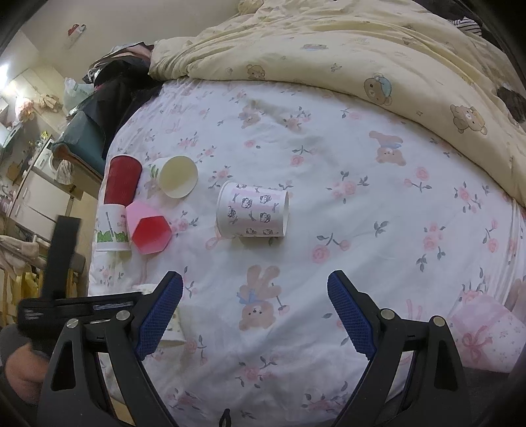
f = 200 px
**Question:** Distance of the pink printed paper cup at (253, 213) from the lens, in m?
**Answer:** around 0.210 m

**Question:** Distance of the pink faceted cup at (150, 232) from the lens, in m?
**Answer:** around 0.271 m

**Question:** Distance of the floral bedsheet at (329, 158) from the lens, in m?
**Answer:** around 0.261 m

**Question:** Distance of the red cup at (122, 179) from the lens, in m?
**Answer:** around 0.357 m

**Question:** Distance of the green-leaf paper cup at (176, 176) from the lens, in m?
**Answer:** around 0.305 m

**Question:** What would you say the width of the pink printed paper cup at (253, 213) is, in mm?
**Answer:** around 77 mm

